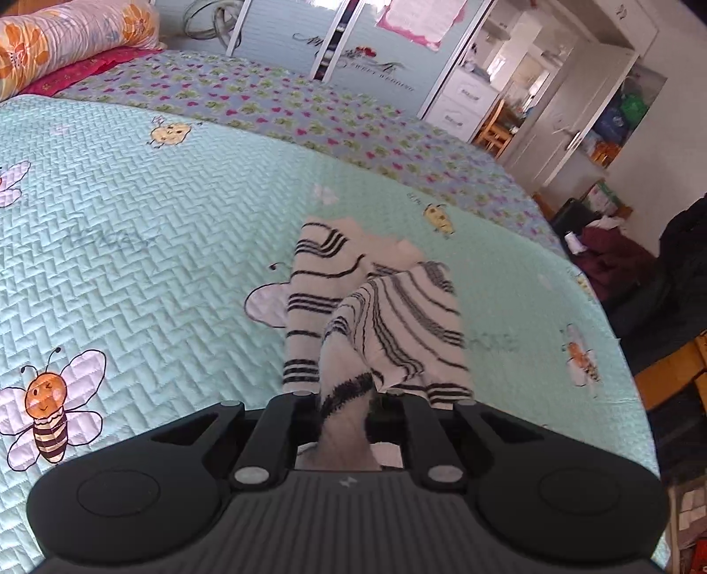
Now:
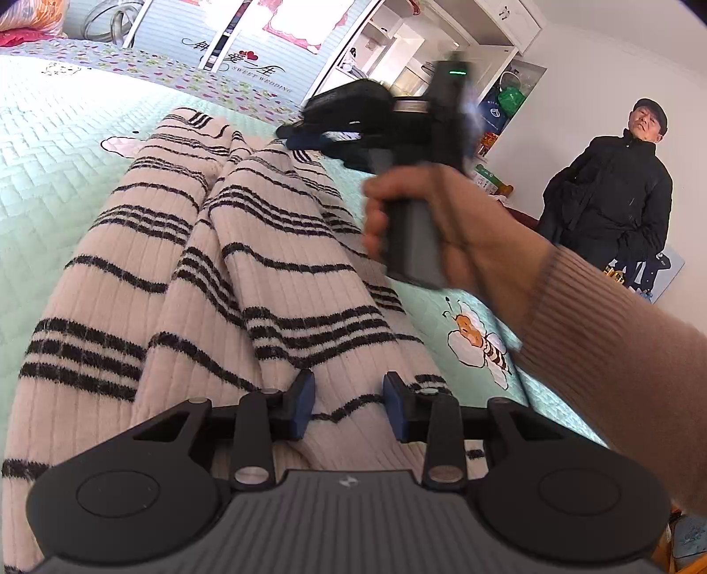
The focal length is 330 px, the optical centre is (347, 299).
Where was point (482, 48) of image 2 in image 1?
[603, 47]
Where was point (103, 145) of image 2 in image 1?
[247, 308]
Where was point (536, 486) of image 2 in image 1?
on the gripper
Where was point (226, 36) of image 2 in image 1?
[340, 32]
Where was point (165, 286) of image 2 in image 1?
hidden
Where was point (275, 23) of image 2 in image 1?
[391, 18]
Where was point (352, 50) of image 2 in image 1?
[473, 46]
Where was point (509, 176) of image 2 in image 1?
[629, 197]
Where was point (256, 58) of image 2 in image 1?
[375, 54]
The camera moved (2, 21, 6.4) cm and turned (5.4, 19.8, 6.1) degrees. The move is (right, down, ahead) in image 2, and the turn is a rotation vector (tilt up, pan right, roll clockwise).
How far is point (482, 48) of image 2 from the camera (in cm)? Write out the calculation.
Match in image 1: (603, 47)
Lens distortion: too large to triangulate
Depth: about 221.3 cm
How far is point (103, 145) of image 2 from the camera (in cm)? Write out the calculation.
Match in image 1: (247, 308)
Lens distortion: too large to triangulate
Depth: about 22.8 cm
